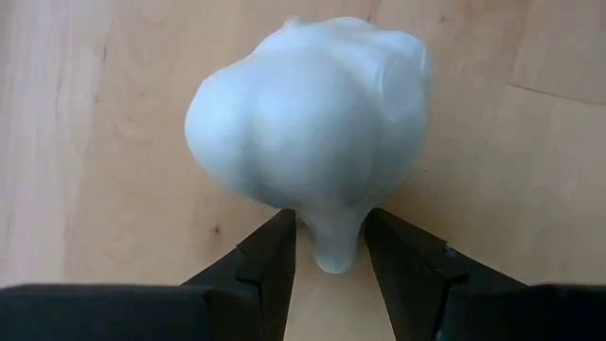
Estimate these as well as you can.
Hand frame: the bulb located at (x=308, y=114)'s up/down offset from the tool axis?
4.3cm up
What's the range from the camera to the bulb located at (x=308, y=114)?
around 7.5cm
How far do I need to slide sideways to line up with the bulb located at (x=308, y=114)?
0.9cm left
